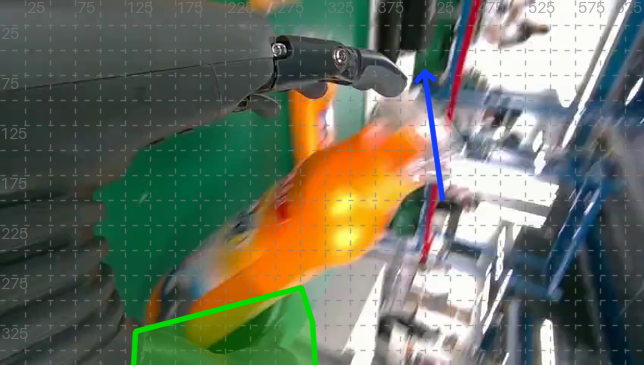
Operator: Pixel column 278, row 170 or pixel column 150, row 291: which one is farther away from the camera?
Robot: pixel column 278, row 170
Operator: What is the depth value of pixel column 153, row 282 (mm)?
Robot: roughly 372 mm
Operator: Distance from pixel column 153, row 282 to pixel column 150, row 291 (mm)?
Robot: roughly 11 mm
